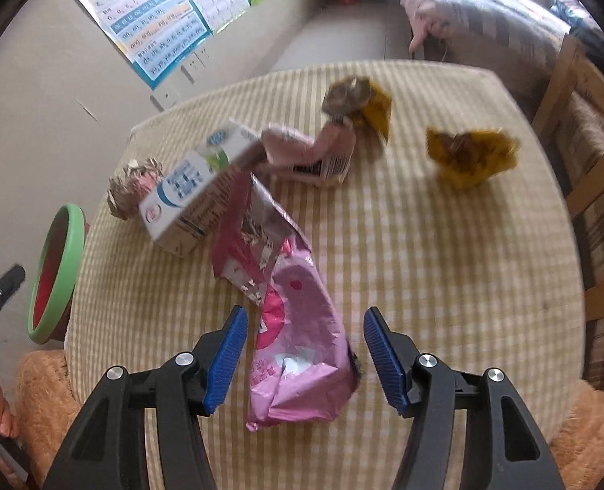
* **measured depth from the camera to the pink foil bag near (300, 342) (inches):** 4
